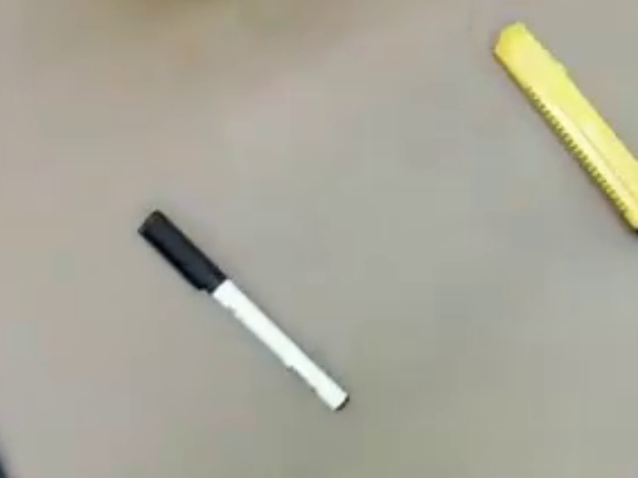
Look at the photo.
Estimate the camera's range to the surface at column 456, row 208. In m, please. 0.418 m.
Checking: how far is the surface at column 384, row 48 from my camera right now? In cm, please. 41.7 cm.
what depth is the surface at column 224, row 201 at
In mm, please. 416 mm.
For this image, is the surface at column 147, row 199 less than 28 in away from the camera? Yep.
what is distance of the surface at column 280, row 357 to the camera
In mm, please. 412 mm.
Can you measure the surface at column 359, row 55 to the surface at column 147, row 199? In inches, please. 5.2 in.
